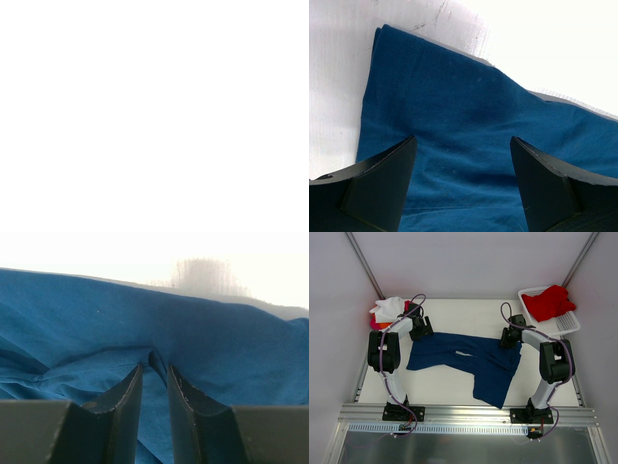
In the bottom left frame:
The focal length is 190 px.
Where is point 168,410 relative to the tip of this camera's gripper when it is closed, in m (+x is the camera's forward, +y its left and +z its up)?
(0.011, -0.013, -0.034)

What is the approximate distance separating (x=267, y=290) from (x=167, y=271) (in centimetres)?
6.4

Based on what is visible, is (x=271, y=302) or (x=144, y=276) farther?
(x=144, y=276)

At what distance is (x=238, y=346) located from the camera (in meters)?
0.118

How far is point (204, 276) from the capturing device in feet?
0.399

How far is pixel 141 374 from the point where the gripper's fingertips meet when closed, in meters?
0.019

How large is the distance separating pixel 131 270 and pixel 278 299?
0.100m

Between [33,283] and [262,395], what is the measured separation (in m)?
0.199

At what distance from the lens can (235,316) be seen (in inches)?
4.40

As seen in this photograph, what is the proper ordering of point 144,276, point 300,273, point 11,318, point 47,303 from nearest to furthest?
1. point 300,273
2. point 144,276
3. point 47,303
4. point 11,318

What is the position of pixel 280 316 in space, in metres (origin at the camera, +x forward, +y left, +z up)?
(0.117, -0.078, 0.021)

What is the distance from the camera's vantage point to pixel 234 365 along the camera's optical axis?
12.5 centimetres

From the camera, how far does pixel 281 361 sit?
0.112m

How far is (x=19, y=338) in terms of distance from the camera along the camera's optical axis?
19.2 cm

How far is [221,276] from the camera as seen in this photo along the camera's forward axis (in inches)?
4.66

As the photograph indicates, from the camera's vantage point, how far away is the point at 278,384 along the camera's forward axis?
121 mm

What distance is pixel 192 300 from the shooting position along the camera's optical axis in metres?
0.119

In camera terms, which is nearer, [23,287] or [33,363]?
[23,287]

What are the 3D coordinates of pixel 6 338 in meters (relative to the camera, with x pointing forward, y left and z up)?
(0.197, 0.157, 0.013)

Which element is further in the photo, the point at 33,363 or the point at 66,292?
the point at 33,363

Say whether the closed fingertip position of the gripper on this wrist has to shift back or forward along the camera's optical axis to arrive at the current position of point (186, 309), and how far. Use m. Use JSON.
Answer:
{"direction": "back", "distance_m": 0.027}

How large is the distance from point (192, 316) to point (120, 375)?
0.078 m

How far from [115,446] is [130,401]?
0.024 metres

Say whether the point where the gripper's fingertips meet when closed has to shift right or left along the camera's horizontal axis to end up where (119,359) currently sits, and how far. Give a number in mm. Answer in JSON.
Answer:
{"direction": "left", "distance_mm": 27}

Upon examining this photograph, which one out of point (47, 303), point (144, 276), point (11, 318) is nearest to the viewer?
point (144, 276)

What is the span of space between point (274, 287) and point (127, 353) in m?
0.108

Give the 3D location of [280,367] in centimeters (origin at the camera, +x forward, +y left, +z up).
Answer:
(11.4, -7.7, -1.0)
